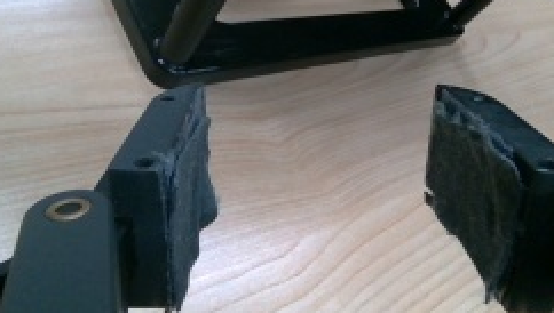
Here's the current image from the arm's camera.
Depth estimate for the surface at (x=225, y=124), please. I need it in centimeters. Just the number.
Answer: 23.9
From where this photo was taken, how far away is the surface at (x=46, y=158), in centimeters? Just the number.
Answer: 18.9
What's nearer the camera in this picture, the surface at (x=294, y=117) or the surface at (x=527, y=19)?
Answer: surface at (x=294, y=117)
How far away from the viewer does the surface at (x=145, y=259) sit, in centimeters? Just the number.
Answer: 7.9
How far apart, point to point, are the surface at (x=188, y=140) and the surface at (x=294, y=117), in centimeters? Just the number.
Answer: 17.7
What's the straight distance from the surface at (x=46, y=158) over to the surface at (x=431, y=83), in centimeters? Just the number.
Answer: 25.7
